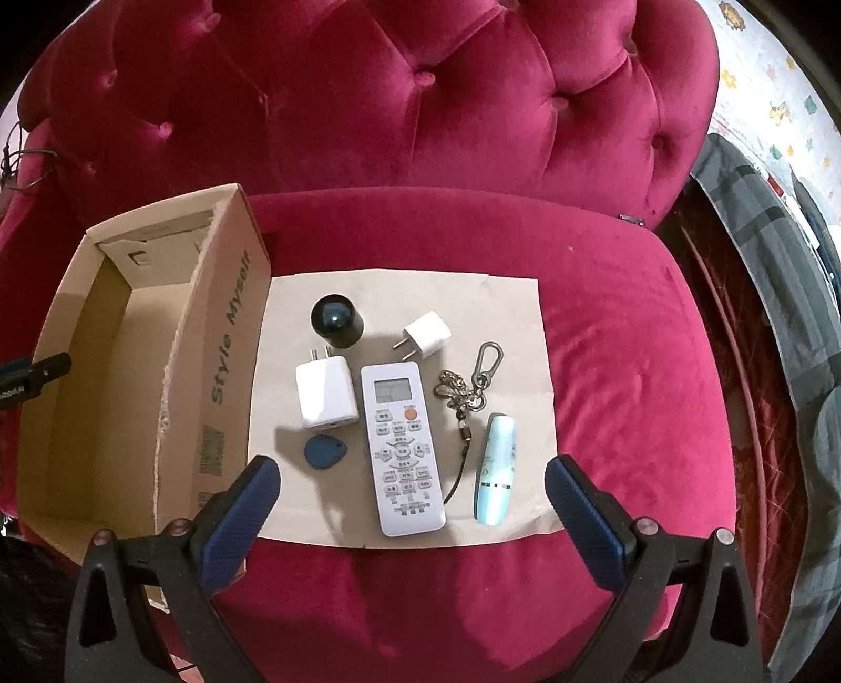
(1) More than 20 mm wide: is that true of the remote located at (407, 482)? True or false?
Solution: True.
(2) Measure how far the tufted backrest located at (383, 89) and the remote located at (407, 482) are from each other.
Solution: The tufted backrest located at (383, 89) and the remote located at (407, 482) are 406 mm apart.
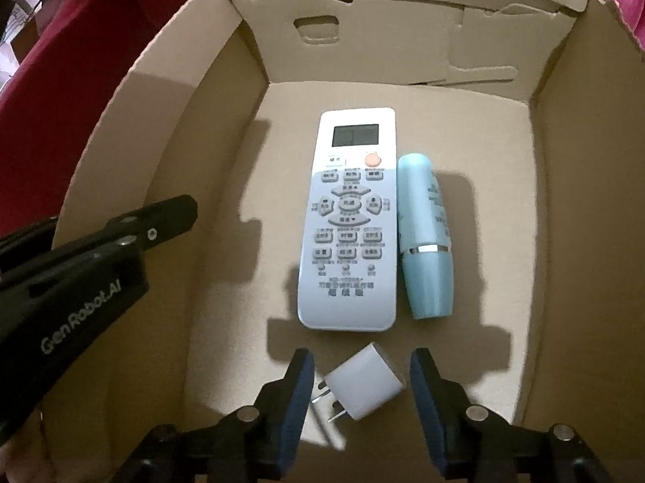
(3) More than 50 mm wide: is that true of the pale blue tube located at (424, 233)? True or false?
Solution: False.
